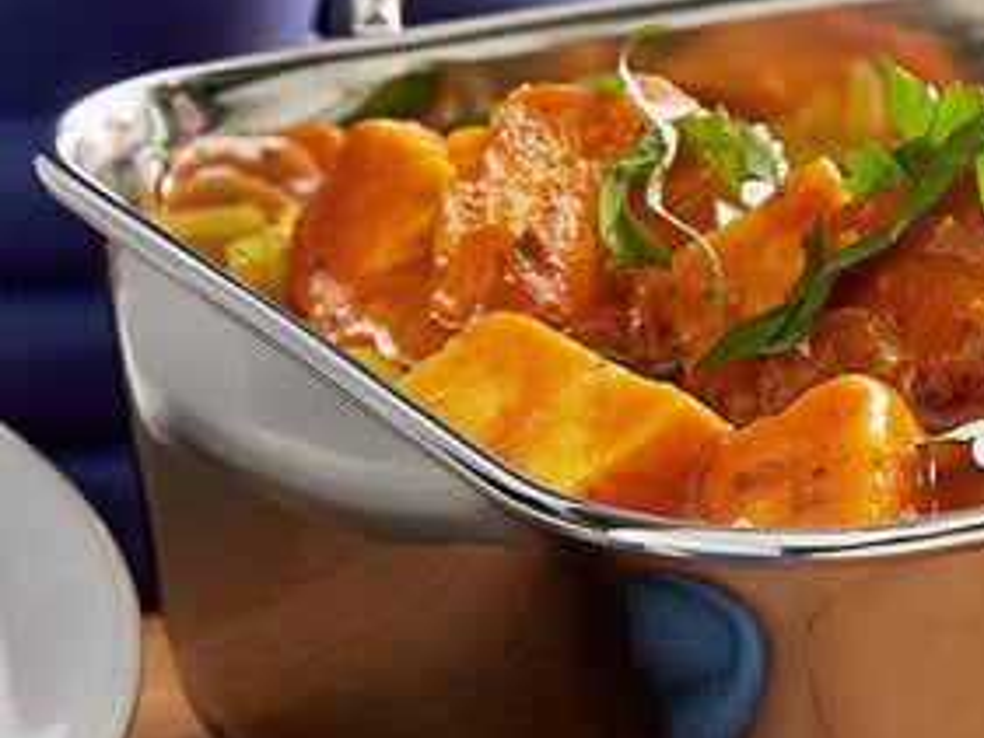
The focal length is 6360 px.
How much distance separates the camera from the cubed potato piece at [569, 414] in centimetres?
The depth of the cubed potato piece at [569, 414] is 53.6 centimeters.

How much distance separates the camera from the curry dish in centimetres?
The depth of the curry dish is 55.8 centimeters.

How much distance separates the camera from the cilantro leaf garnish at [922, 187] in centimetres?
The depth of the cilantro leaf garnish at [922, 187] is 56.2 centimeters.

